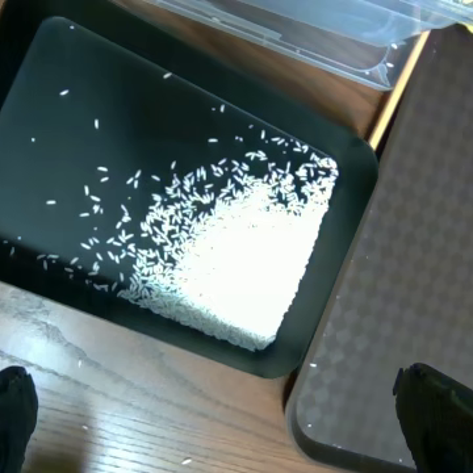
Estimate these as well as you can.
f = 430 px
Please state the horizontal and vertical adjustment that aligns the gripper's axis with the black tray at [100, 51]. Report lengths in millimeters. left: 81 mm / up: 58 mm
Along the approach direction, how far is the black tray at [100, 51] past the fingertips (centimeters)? about 25.9 cm
